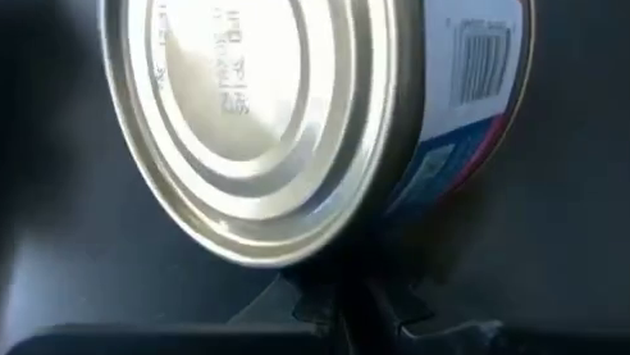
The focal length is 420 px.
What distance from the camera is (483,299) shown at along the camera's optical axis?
0.107 m

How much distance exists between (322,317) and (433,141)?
35mm

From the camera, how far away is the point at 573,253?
0.347ft

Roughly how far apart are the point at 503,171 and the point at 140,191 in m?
0.118

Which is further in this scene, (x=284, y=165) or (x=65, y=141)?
(x=65, y=141)

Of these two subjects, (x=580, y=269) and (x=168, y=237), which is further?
(x=168, y=237)

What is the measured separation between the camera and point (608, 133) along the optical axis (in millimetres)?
114

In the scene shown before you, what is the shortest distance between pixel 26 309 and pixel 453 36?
0.519 feet

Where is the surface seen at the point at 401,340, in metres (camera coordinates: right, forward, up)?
(0.013, 0.061, -0.024)

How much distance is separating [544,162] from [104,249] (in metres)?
0.141

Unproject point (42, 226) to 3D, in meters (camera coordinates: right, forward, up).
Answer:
(-0.101, 0.150, -0.018)

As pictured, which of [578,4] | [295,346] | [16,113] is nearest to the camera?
[295,346]

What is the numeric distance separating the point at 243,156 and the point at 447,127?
0.039m

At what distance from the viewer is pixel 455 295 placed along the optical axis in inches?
4.30

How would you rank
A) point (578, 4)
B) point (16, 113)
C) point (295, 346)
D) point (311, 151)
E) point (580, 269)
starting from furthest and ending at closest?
1. point (16, 113)
2. point (578, 4)
3. point (580, 269)
4. point (311, 151)
5. point (295, 346)

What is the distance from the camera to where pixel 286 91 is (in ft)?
0.246

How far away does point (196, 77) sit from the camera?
86mm

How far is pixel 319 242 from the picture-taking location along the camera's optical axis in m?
0.075

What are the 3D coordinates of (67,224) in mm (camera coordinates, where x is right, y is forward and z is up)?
(-90, 148, -17)

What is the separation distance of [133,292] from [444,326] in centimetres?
10.8

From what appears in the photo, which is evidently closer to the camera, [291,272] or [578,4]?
[291,272]

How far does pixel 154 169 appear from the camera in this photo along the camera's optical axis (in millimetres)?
98

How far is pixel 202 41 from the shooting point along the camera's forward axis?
0.083 metres
